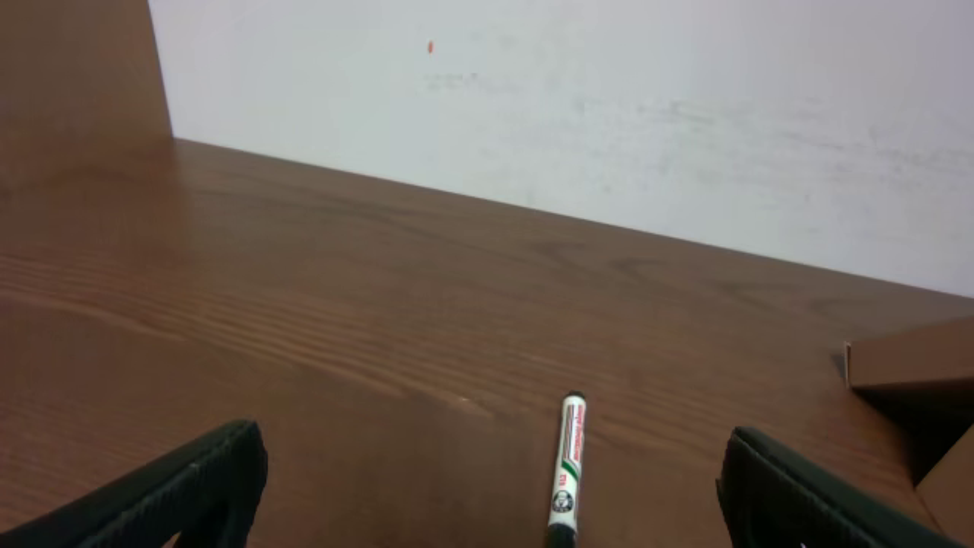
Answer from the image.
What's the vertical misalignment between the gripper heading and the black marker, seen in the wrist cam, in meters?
Moving 0.151m down aligns it.
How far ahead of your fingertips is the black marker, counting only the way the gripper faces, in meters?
The black marker: 0.101m.
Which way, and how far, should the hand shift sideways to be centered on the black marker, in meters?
About 0.038m to the right, I think.
